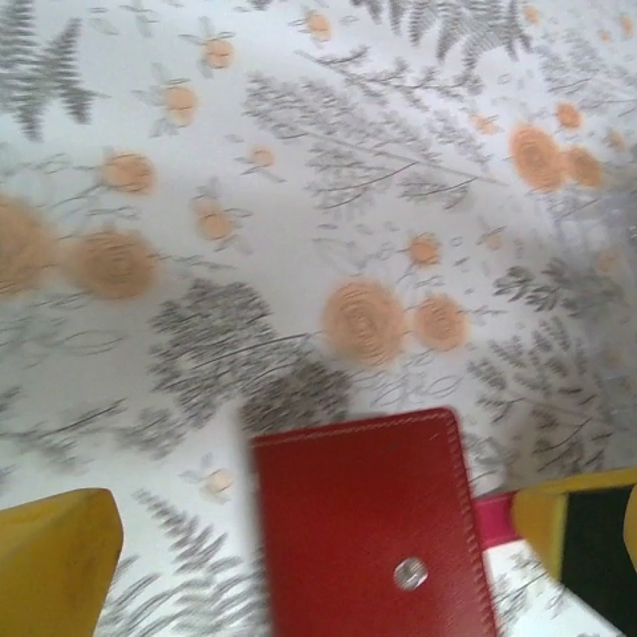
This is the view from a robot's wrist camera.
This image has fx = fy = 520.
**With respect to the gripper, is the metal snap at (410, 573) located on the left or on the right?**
right

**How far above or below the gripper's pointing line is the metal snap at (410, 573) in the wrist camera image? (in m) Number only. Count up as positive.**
-0.082

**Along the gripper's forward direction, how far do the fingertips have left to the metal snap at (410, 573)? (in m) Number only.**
0.050

